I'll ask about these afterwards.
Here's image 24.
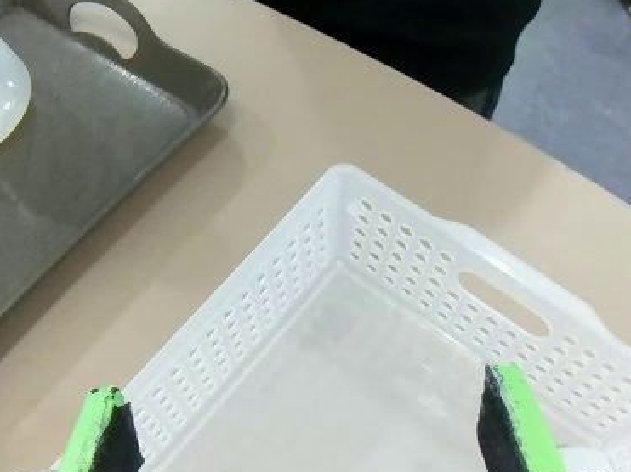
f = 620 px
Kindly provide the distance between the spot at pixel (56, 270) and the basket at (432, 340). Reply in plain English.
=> About 229 millimetres apart.
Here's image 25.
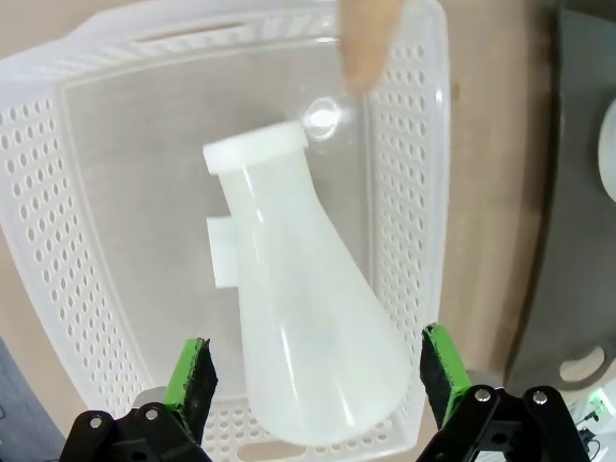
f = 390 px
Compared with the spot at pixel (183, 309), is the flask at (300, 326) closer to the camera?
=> yes
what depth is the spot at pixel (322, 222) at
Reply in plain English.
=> Roughly 191 millimetres.
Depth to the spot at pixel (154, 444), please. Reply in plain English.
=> Somewhere near 86 millimetres.
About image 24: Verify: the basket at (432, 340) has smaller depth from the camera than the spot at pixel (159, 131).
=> yes
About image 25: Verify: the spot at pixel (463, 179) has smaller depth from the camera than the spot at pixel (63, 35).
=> no
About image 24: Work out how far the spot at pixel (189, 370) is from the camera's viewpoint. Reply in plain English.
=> 280 millimetres from the camera.
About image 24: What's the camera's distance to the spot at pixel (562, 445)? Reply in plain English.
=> That's 312 millimetres.
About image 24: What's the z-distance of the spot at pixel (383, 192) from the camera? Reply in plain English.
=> It's roughly 300 millimetres from the lens.
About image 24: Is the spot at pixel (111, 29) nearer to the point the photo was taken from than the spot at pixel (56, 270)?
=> no
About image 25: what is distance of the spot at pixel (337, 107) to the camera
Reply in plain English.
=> 222 millimetres, roughly.
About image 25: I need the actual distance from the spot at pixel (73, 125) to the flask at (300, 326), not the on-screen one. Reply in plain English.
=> About 176 millimetres apart.
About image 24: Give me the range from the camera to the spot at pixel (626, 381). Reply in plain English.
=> Roughly 273 millimetres.
